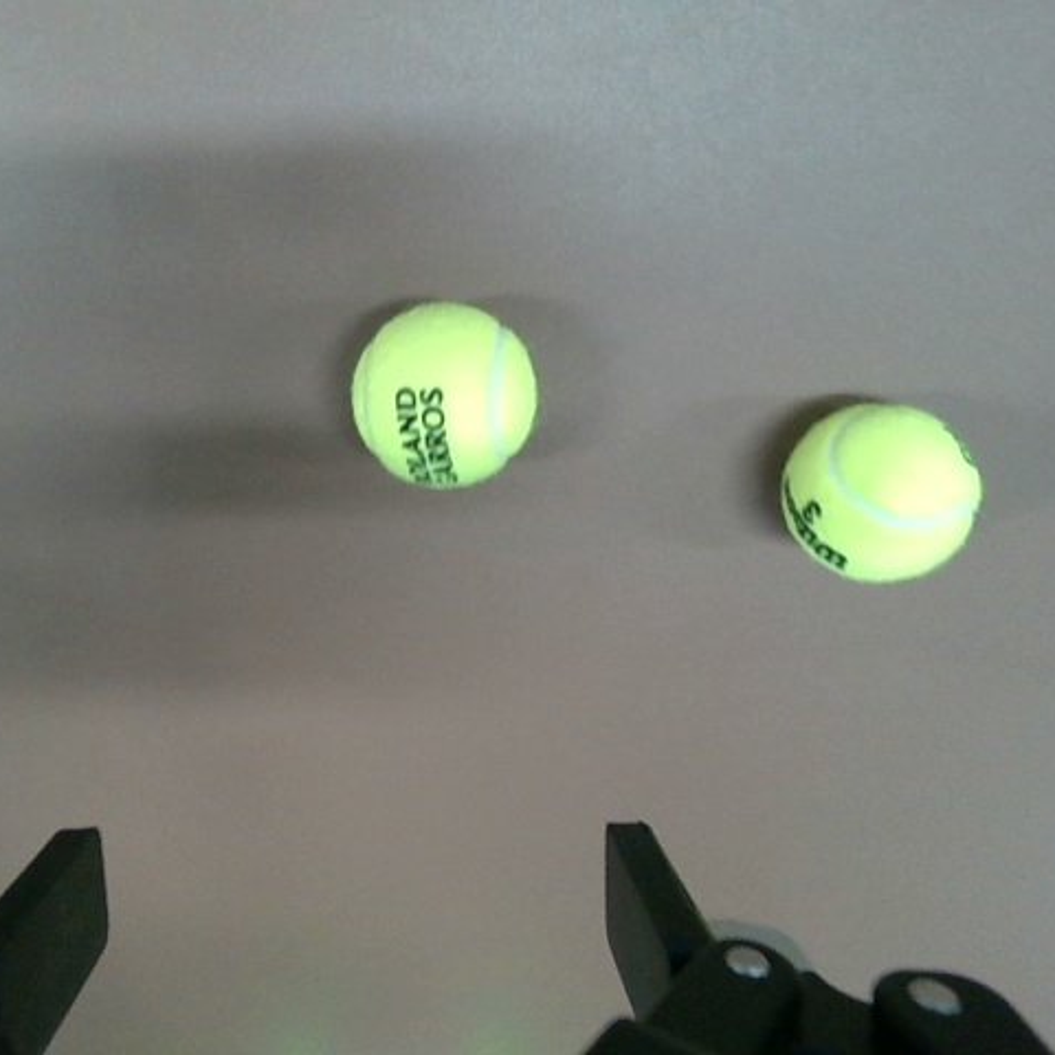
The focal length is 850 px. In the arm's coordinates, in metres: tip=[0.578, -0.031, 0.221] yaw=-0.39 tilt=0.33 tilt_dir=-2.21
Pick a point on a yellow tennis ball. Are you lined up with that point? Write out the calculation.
Yellow tennis ball: at (882, 484)
Spot straight below the gripper: (415, 493)
Offset right in the picture ≈ 0.167 m
Offset up in the picture ≈ 0.009 m
Picture right, in the arm's axes = (cos(yaw), sin(yaw)) = (cos(-0.39), sin(-0.39)) = (0.925, -0.380)
Picture up, in the arm's axes = (-sin(yaw), cos(yaw)) = (0.380, 0.925)
Move = offset right × picture right + offset up × picture up = 0.167 × (0.925, -0.380) + 0.009 × (0.380, 0.925) = (0.158, -0.055) m
New position = tip + move = (0.578, -0.031) + (0.158, -0.055) = (0.736, -0.086) m
Distance to move = √(0.158² + (-0.055)²) = 0.167 m
Lined up (within 0.02 m)? 0.167 ≥ 0.02, so no
